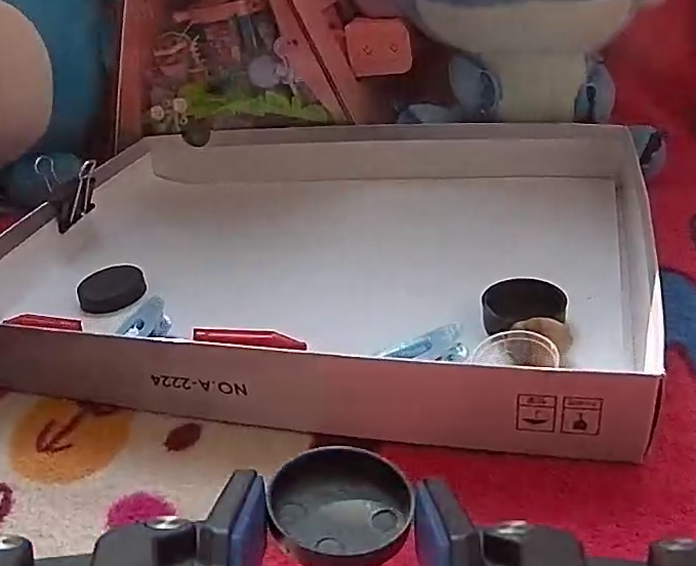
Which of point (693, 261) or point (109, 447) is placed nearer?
point (109, 447)

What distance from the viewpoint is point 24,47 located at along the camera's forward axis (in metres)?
0.444

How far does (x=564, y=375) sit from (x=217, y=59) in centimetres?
33.5

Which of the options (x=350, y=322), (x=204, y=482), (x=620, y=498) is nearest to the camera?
(x=620, y=498)

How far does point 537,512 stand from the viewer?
0.712 ft

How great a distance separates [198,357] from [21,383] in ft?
0.307

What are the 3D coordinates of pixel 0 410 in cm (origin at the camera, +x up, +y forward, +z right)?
(-5.2, 28.8, -14.3)

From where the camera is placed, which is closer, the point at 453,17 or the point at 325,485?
the point at 325,485

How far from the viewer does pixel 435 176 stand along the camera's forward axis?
1.431ft

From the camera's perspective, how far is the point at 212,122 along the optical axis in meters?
0.475

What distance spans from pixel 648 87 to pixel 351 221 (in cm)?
23.7

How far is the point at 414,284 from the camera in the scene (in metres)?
0.338

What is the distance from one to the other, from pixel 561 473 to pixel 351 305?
13.0 cm

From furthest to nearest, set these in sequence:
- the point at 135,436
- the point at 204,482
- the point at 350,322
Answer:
the point at 350,322
the point at 135,436
the point at 204,482

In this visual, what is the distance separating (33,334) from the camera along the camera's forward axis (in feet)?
0.899

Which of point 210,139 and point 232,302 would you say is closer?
point 232,302

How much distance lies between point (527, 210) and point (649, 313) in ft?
0.465

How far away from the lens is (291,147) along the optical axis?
1.500 feet

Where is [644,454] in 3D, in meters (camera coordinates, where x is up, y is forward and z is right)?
(-0.054, 0.227, 0.094)

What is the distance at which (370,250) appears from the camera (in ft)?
1.212

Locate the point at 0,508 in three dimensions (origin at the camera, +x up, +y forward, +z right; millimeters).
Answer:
(-77, 237, -120)

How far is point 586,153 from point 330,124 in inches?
6.05

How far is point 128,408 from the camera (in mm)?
280
